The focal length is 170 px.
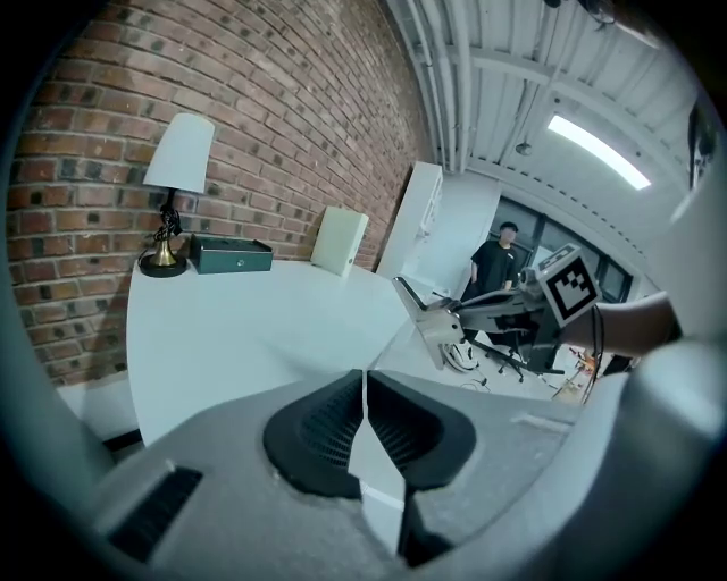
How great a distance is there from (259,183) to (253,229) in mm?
178

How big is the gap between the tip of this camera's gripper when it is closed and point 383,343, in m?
0.310

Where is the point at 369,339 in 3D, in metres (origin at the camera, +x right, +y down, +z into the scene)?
(0.014, 0.127, 0.402)

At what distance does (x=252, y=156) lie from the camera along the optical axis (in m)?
0.442

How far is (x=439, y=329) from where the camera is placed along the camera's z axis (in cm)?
23.0

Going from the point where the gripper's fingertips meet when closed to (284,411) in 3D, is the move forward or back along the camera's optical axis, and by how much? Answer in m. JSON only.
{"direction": "back", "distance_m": 0.052}

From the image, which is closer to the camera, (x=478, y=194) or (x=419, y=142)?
(x=419, y=142)

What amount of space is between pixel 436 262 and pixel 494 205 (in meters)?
1.336

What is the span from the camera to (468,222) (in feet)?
7.714

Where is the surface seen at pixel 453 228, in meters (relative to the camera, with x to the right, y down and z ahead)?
(1.413, -0.928, 2.440)

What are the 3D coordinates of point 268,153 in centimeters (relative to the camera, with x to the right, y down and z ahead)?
(-34.8, -49.1, 48.4)

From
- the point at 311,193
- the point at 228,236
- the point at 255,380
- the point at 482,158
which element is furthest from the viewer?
the point at 482,158

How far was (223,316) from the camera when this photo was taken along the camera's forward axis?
273 mm

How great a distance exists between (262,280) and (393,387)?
518 mm

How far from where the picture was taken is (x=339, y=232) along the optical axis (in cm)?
83.4

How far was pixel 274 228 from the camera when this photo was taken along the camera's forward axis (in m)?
0.663

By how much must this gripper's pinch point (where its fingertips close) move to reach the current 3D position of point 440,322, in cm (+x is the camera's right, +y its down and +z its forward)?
(9.9, -0.3, 11.7)

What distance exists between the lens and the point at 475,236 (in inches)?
92.10

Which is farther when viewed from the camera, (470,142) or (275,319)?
(470,142)

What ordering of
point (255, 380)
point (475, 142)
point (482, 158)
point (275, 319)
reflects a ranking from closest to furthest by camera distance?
point (255, 380), point (275, 319), point (475, 142), point (482, 158)

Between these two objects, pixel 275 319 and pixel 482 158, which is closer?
pixel 275 319

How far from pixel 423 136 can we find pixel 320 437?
2.386 meters

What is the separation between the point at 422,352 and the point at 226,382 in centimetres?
193.9

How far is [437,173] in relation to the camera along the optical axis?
1432 millimetres

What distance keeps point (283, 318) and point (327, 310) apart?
13.9cm

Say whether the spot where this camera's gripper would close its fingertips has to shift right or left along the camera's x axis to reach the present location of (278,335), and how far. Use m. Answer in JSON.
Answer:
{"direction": "left", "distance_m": 0.167}

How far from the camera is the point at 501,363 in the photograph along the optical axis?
203.6 centimetres
